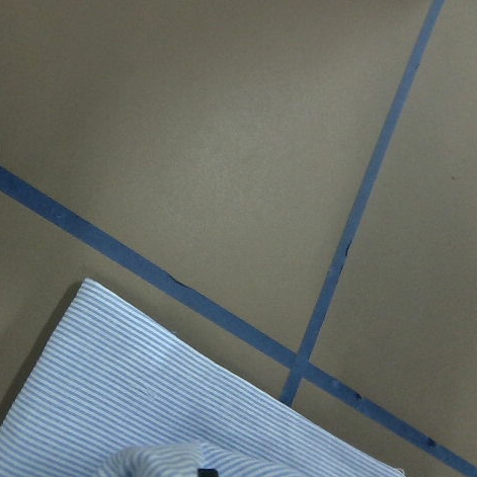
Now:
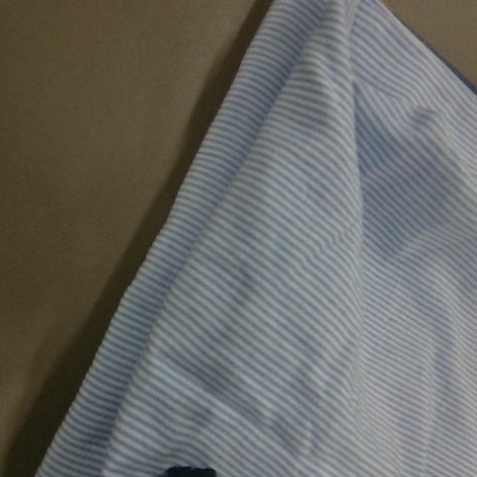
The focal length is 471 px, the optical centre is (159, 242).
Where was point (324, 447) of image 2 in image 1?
out of view
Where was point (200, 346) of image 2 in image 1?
out of view
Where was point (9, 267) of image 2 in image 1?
out of view
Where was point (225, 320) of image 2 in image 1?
out of view
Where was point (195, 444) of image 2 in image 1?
out of view
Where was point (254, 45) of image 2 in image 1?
[54, 333]
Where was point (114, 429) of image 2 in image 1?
out of view
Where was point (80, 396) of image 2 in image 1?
out of view
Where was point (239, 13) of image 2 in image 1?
[46, 305]
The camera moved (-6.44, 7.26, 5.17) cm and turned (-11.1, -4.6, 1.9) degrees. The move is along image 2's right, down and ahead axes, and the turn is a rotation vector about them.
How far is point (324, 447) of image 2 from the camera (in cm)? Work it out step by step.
Match in image 1: out of view, so can't triangulate
Depth by eye ≈ 15.8 cm
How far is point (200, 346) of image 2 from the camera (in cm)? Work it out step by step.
Match in image 1: out of view, so can't triangulate
Depth by eye ≈ 15.4 cm
